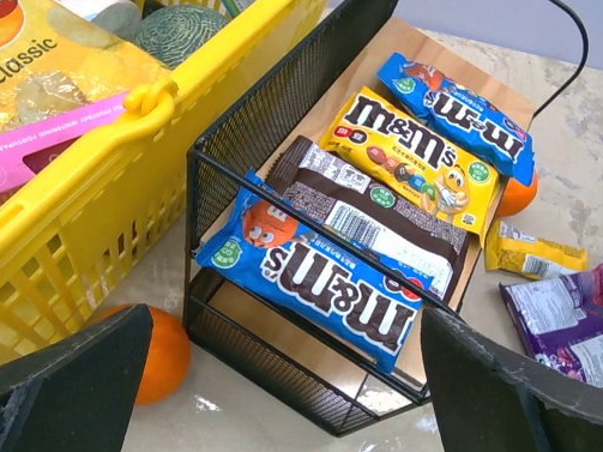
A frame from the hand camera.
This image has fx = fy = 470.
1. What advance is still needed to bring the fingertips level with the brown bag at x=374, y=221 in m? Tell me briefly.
0.115 meters ahead.
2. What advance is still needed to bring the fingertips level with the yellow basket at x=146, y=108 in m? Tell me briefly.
0.095 meters ahead.
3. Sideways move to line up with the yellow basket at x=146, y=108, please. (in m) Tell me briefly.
0.061 meters to the left, approximately.
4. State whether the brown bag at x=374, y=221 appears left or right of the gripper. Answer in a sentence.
For the brown bag at x=374, y=221, it's right.
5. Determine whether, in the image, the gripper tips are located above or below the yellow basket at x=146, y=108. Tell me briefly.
In the image, the gripper tips are below the yellow basket at x=146, y=108.
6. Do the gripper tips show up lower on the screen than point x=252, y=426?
No.
